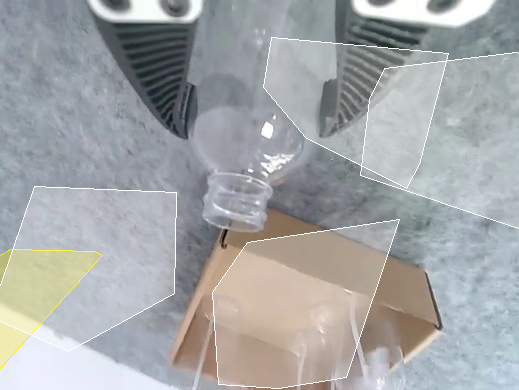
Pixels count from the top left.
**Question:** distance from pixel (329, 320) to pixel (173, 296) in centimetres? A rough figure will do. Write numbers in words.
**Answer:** fourteen centimetres

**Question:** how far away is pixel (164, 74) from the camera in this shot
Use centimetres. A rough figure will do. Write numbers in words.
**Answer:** ten centimetres

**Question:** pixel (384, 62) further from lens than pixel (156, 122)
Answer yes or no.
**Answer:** no

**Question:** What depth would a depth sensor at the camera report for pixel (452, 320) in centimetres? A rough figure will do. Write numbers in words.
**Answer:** thirty-one centimetres

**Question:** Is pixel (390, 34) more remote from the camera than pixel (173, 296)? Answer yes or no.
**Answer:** no

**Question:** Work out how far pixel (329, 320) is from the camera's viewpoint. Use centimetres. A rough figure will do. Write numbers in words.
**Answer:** thirty-three centimetres

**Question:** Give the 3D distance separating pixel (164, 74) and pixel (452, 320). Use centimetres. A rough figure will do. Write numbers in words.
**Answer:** thirty-one centimetres

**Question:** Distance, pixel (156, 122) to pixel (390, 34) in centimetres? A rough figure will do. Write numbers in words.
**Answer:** eighteen centimetres

